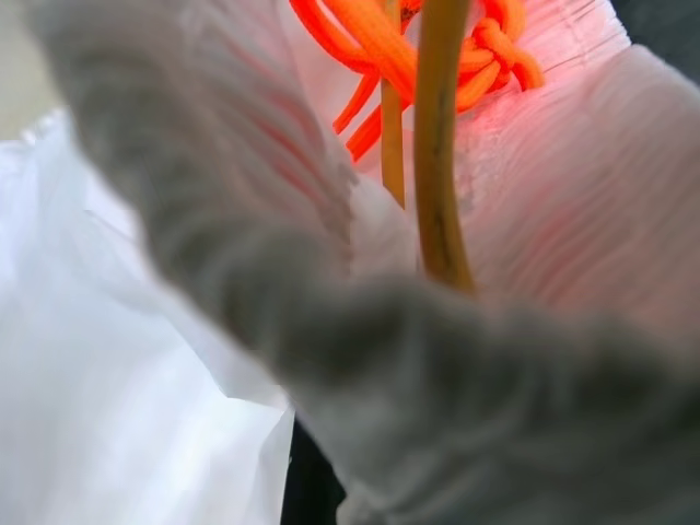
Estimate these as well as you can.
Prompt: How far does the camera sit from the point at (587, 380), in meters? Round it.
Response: ~0.07 m

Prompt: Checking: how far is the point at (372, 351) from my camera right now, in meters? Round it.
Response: ~0.07 m

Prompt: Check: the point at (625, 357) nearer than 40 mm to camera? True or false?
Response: False

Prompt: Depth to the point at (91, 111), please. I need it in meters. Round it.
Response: ~0.09 m

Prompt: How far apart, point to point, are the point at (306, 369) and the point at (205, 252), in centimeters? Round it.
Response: ~3 cm

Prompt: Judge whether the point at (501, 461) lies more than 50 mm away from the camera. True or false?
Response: True

